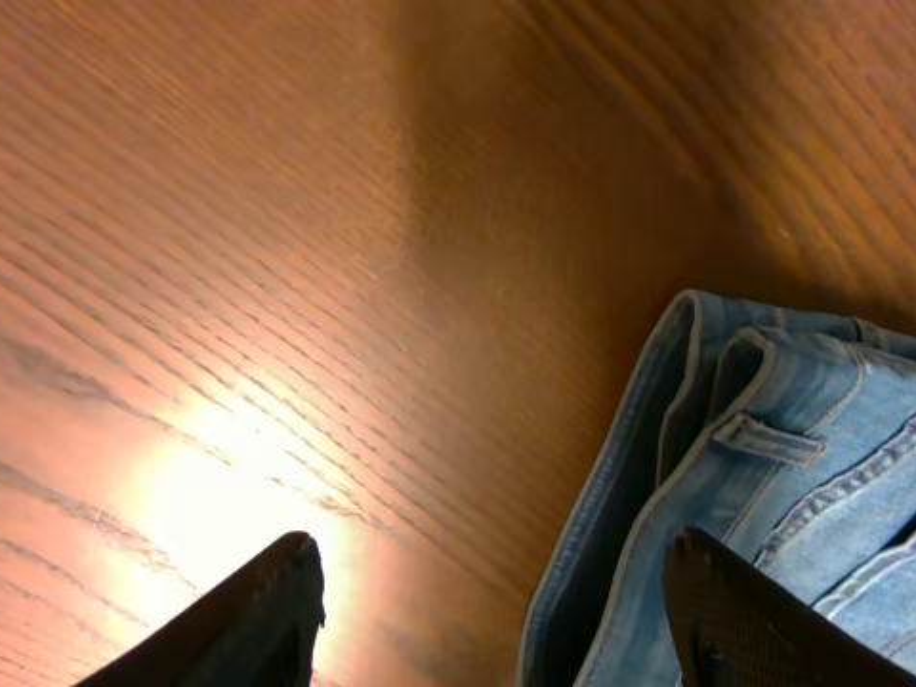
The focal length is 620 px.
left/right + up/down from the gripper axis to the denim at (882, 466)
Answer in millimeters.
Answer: The gripper should go 157 mm to the right and 82 mm down.
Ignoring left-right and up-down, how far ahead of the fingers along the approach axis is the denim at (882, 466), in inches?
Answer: Estimated 5.2 in.
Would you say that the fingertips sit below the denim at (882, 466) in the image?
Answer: Yes.
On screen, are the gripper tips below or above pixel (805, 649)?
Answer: In the photo, the gripper tips are above pixel (805, 649).
